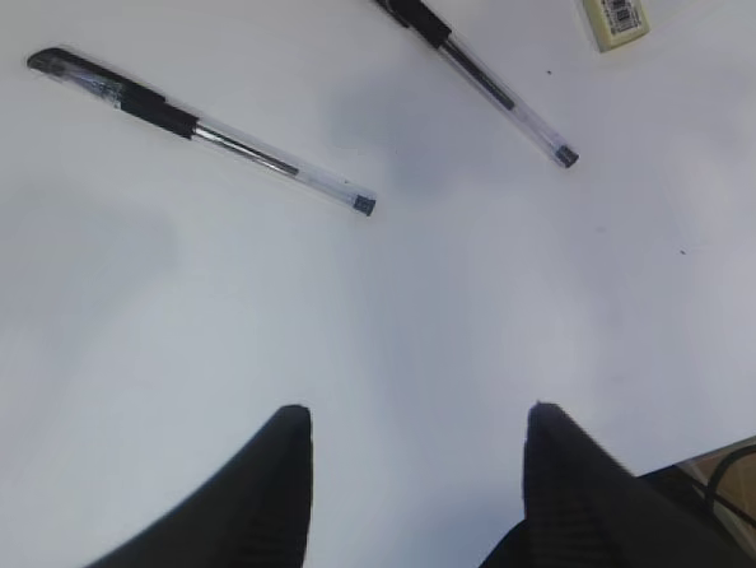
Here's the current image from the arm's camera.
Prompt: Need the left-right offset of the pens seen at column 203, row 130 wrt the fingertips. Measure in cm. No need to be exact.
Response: 9cm to the left

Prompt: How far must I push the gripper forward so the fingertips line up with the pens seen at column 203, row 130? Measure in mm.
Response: about 175mm

